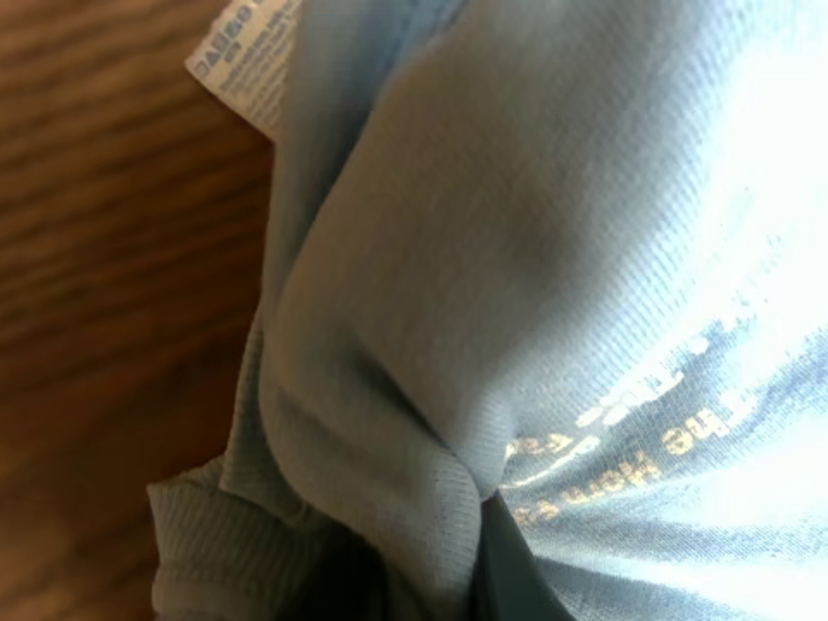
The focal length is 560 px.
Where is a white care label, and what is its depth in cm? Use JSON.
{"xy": [242, 42], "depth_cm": 8.1}
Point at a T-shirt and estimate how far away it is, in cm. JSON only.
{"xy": [566, 259], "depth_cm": 7.6}
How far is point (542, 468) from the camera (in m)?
0.097
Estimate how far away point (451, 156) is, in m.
0.077
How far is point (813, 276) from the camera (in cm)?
9.7
